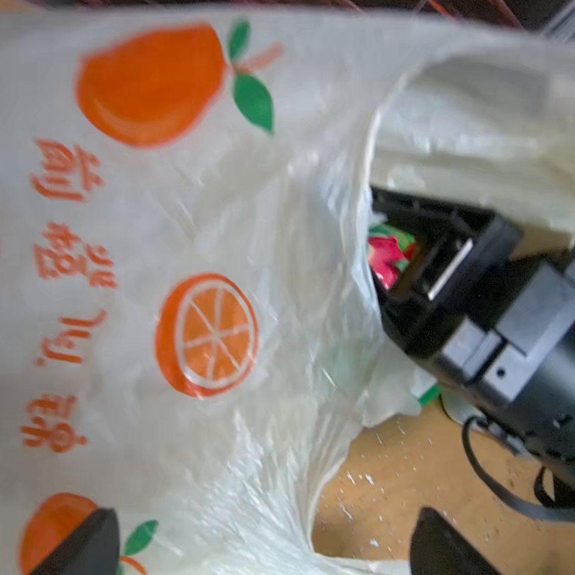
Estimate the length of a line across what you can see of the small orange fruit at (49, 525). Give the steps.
Real size ≈ 3.8 cm
Edge pixels: (20, 554), (80, 496)
Size in the image = √((80 − 20)² + (554 − 496)²) = 83 px
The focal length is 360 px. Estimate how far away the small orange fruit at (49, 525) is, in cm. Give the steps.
Distance from the camera = focal length × real size ÷ size in the image = 360 × 3.8 ÷ 83 = 16.5 cm
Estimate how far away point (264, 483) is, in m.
0.168
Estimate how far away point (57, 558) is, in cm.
7.3
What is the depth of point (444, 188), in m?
0.154
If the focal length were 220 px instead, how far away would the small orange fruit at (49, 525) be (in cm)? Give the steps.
Distance from the camera = focal length × real size ÷ size in the image = 220 × 3.8 ÷ 83 = 10.1 cm
